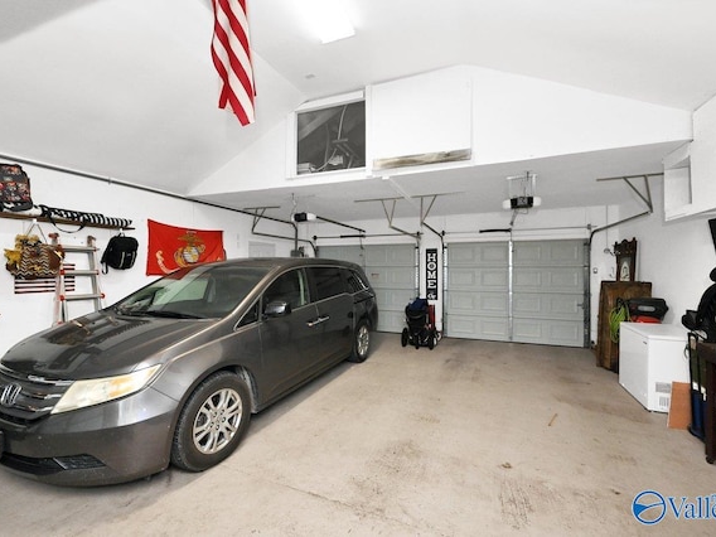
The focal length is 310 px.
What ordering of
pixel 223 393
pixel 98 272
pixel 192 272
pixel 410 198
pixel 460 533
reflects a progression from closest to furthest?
pixel 460 533 → pixel 223 393 → pixel 192 272 → pixel 98 272 → pixel 410 198

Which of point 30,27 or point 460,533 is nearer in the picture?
point 460,533

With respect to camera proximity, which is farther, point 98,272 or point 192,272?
point 98,272

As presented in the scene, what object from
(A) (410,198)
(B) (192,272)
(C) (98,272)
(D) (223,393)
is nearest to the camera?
(D) (223,393)

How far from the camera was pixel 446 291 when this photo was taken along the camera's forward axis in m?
6.47

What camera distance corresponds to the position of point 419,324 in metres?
5.43

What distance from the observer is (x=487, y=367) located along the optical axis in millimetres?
4426

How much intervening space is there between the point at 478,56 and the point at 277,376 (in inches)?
143

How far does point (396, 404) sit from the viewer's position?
3184mm

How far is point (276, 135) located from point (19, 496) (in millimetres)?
4124

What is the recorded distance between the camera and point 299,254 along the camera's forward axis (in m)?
7.51

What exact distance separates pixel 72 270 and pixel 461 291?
20.3ft

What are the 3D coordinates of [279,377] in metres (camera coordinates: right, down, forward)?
(-0.71, 0.98, 2.76)

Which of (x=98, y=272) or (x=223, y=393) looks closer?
(x=223, y=393)

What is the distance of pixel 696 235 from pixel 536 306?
2.78 meters

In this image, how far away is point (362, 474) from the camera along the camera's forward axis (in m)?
2.08

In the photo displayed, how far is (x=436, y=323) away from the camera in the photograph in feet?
21.6

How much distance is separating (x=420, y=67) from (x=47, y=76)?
348 cm

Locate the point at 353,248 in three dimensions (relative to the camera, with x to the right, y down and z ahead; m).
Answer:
(-0.10, -0.47, 7.39)

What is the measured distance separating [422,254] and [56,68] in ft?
19.3

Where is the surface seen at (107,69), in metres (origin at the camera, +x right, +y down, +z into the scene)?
(-2.24, -1.78, 2.76)

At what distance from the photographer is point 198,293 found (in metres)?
2.86

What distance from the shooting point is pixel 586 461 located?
7.27 ft
